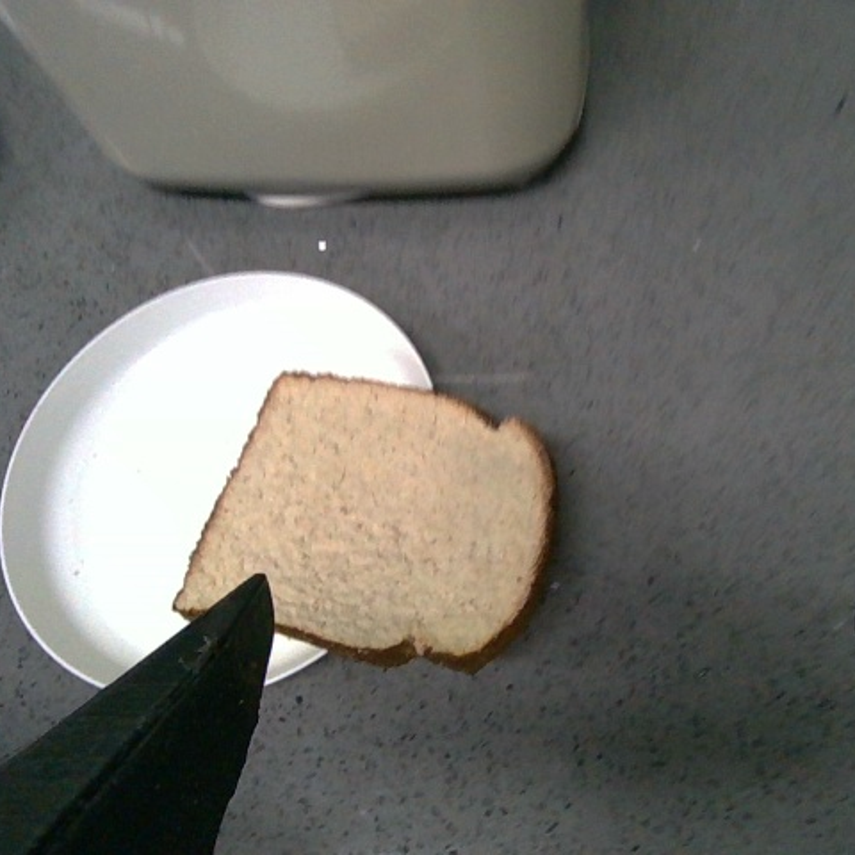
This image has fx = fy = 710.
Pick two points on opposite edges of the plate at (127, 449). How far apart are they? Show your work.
True span: about 18.1 cm
Edges: (15, 603), (339, 287)
Span in pixels = sqrt((339 - 15)^2 + (603 - 287)^2) = 453 px
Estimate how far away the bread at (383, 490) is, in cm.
26.5
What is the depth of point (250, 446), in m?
0.292
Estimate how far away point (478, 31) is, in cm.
26.7
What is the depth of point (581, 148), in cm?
36.6
